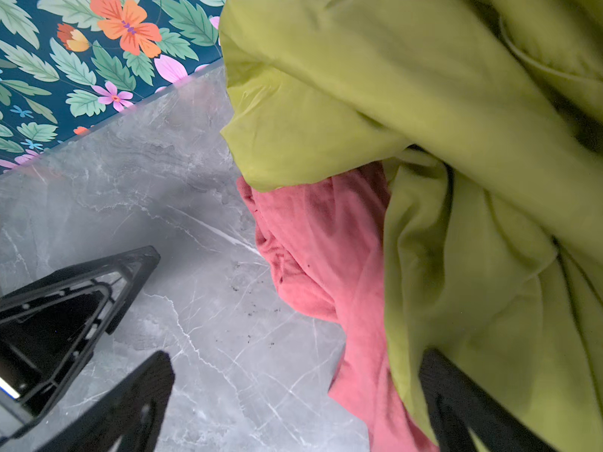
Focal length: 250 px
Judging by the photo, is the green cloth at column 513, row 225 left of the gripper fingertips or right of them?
right
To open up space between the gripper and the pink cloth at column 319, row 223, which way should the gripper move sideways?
left
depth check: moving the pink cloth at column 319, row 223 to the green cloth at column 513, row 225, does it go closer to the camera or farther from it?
closer
